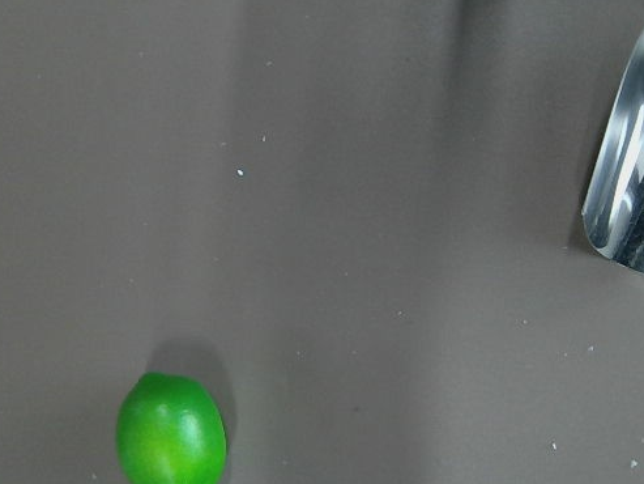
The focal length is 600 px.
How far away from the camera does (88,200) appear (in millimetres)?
363

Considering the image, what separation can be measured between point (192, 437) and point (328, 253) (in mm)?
118

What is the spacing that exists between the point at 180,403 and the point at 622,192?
246 mm

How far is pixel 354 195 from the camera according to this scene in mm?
332

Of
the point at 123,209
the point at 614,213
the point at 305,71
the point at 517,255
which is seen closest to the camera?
the point at 614,213

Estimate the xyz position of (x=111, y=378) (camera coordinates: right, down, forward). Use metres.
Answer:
(-0.123, 0.080, 0.363)

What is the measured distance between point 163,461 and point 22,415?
0.395 feet

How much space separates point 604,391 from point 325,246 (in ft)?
0.55

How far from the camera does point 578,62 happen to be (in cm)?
30.8

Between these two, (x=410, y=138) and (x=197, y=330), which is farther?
(x=197, y=330)

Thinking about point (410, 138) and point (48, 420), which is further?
point (48, 420)

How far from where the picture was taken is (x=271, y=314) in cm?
34.3

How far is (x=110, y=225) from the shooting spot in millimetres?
361

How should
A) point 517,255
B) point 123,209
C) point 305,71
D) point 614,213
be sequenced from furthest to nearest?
point 123,209 → point 305,71 → point 517,255 → point 614,213

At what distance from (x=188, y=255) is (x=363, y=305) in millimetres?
105

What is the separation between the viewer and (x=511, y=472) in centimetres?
31.8

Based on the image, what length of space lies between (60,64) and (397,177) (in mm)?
211

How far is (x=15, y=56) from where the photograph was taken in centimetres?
37.1

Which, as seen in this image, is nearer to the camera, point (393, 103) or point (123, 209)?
point (393, 103)

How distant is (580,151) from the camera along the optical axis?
309mm

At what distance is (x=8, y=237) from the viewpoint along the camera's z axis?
0.37 m

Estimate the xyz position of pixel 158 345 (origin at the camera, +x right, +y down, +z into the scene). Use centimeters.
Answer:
(-9.4, 6.0, 35.7)

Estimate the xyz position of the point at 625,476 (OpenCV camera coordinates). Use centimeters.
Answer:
(15.8, 12.2, 30.7)
